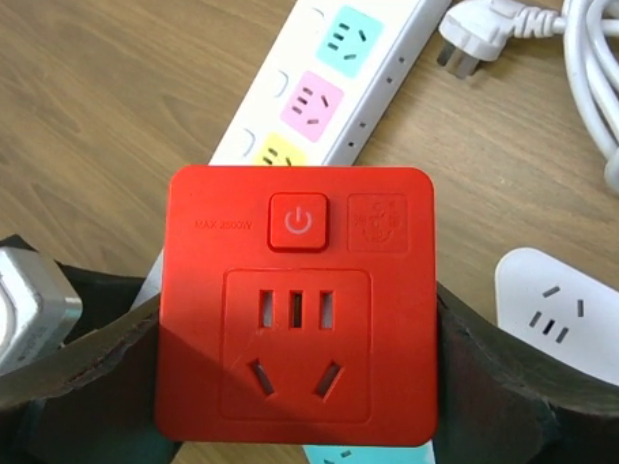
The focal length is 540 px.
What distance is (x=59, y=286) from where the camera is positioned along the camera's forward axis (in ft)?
0.766

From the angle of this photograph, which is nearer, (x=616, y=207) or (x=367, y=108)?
(x=616, y=207)

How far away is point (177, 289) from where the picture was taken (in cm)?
11.6

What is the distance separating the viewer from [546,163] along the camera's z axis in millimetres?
269

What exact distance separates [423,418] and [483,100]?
0.732 ft

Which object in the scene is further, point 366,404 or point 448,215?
point 448,215

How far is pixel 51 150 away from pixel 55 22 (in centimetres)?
12.4

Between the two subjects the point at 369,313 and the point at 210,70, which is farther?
the point at 210,70

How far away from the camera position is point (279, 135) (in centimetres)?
32.3

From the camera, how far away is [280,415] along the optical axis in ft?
0.358

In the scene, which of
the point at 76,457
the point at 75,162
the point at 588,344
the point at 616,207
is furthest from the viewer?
the point at 75,162

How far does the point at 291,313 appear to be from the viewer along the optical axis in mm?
113

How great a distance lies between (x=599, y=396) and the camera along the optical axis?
0.069 m

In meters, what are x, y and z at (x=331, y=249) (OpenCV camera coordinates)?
(0.005, 0.004, 0.115)

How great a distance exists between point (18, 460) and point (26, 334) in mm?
174

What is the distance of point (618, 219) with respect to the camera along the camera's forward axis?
250 mm

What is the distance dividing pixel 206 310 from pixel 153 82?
1.180ft

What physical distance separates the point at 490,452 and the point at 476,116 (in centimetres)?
23.9

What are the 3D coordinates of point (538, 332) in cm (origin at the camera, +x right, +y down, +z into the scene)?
(10.1, 4.4, 23.4)

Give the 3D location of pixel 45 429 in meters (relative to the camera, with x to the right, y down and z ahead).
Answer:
(-0.035, 0.026, 0.071)

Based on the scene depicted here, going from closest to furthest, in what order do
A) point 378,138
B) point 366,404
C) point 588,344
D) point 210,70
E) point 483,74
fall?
1. point 366,404
2. point 588,344
3. point 483,74
4. point 378,138
5. point 210,70

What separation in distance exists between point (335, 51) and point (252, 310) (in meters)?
0.228

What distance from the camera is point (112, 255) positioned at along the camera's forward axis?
44.3 centimetres
